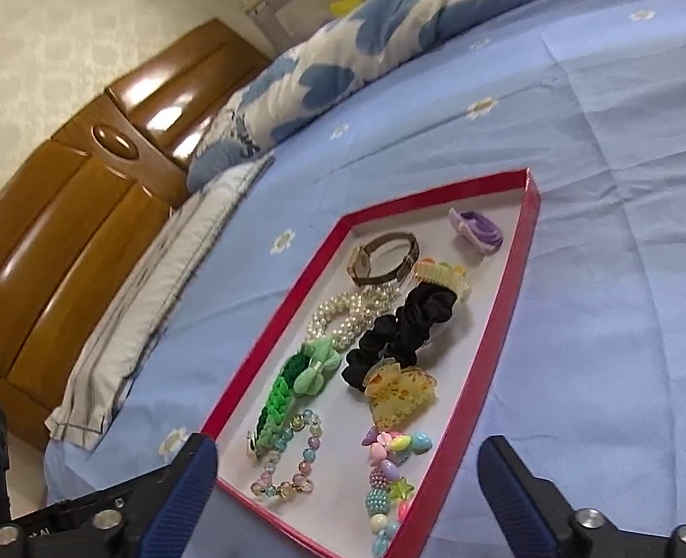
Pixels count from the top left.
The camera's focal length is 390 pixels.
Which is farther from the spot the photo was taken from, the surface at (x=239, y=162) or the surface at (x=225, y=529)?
The surface at (x=239, y=162).
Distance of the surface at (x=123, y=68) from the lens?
119.4 centimetres.
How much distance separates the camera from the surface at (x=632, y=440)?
12.4 centimetres.
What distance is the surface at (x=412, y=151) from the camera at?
46.8 centimetres.
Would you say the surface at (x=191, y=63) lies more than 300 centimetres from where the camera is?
No.
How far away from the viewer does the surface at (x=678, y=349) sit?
13.5 centimetres.
